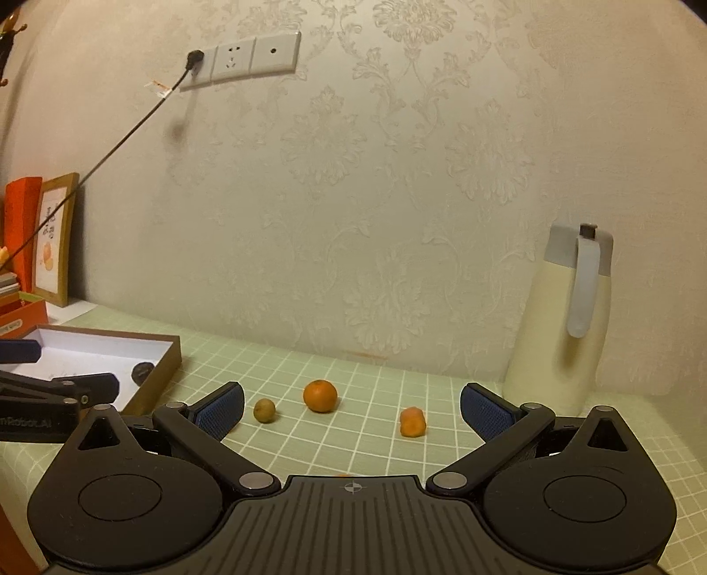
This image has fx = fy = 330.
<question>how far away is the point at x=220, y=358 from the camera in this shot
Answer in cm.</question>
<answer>50.3 cm</answer>
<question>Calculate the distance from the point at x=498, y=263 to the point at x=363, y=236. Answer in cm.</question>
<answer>21.8 cm</answer>
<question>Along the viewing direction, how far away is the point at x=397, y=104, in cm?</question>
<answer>44.9 cm</answer>
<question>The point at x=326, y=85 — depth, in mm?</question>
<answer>460 mm</answer>
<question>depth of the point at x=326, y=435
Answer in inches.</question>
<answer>14.2 in</answer>
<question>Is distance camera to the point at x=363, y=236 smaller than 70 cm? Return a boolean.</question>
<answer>True</answer>
